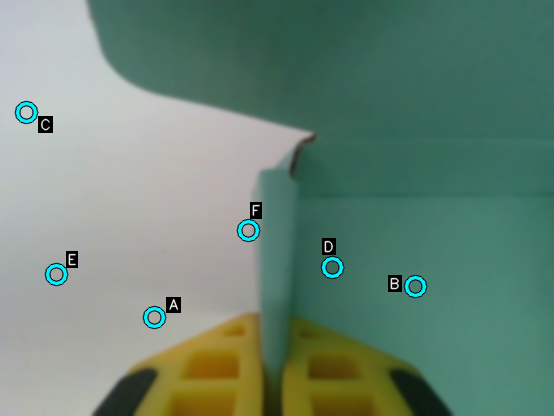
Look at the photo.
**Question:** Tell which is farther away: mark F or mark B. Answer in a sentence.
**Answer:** Seen from the camera, of mark F and mark B the further one is mark F.

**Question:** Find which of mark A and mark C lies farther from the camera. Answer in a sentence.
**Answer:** Checking mark A against mark C, the farther from the camera turns out to be mark C.

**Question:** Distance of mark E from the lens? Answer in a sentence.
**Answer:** The distance between the lens and mark E is 228 mm.

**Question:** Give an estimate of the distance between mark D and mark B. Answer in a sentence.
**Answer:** The Euclidean distance from mark D to mark B measures 39 mm.

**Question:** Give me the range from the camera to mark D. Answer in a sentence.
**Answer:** Mark D sits 150 mm from the camera.

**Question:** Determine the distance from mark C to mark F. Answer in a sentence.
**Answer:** The real-world distance between mark C and mark F is approximately 212 mm.

